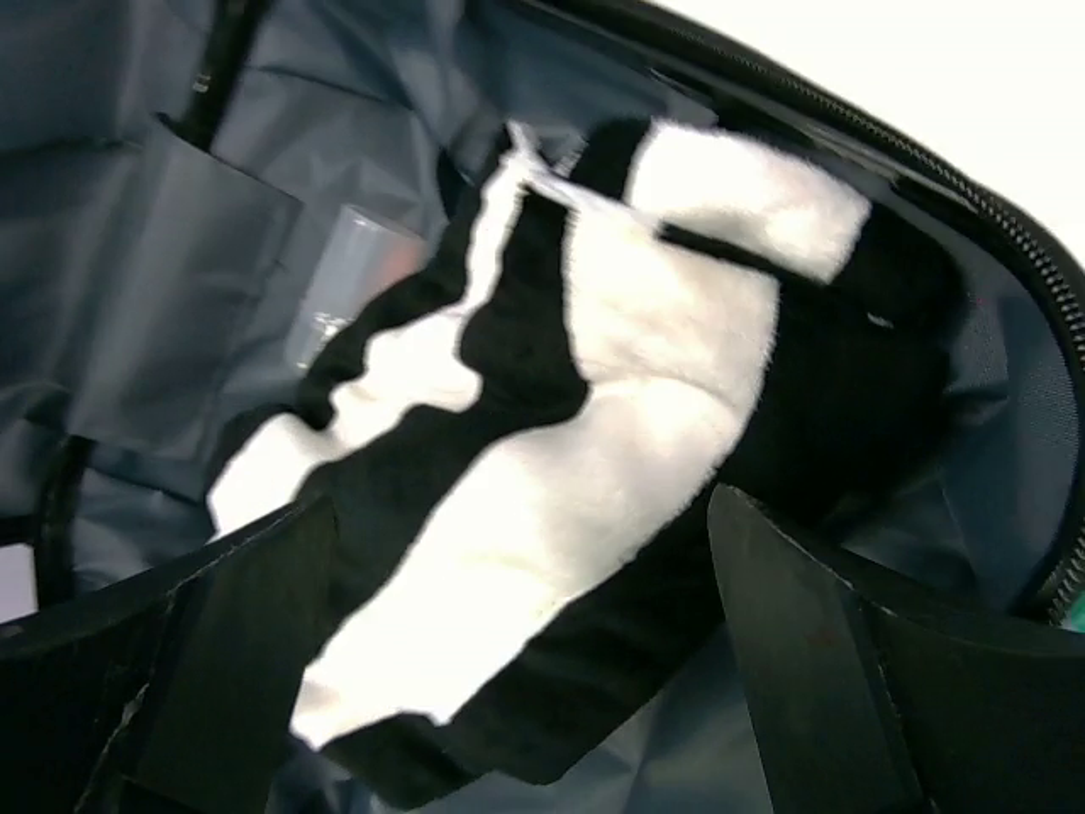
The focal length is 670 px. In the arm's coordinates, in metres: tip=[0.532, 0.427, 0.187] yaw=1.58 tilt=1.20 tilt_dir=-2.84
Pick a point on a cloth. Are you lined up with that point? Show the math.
Cloth: at (577, 441)
Going straight down, the gripper lands at: (640, 512)
Error right in the image ≈ -0.017 m
Error up in the image ≈ 0.022 m
Image right, in the arm's axes = (cos(yaw), sin(yaw)) = (cos(1.58), sin(1.58)) = (-0.009, 1.000)
Image up, in the arm's axes = (-sin(yaw), cos(yaw)) = (-1.000, -0.009)
Move = error right × image right + error up × image up = -0.017 × (-0.009, 1.000) + 0.022 × (-1.000, -0.009) = (-0.022, -0.017) m
New position = tip + move = (0.532, 0.427) + (-0.022, -0.017) = (0.510, 0.410) m
Length of the move = √((-0.022)² + (-0.017)²) = 0.028 m
Lined up (within 0.02 m)? 0.028 ≥ 0.02, so no
